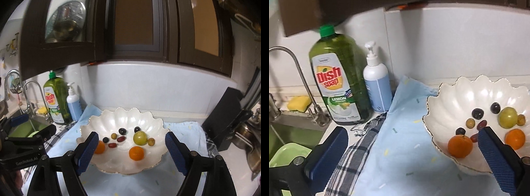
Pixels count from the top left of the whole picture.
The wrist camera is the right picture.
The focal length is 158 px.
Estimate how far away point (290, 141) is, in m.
0.46
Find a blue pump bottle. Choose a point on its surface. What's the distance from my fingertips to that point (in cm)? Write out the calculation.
Where the fingertips would meet: pixel (412, 124), depth: about 13.1 cm
Blue pump bottle: pixel (377, 85), depth: about 35.9 cm
Forward = object depth - fingertip depth = 35.9 - 13.1 = 22.8 cm
Right of the fingertips: about -8.0 cm
Down from the fingertips: about -2.8 cm
Total distance = sqrt(forward^2 + right^2 + down^2) = sqrt(22.8^2 + (-8.0)^2 + (-2.8)^2) = 24.3 cm
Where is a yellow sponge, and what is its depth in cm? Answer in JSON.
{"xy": [298, 103], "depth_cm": 44.9}
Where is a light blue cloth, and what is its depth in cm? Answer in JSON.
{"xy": [394, 190], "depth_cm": 22.4}
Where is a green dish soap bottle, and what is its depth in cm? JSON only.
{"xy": [338, 82], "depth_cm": 31.3}
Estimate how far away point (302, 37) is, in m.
0.38
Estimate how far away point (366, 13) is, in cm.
34.5
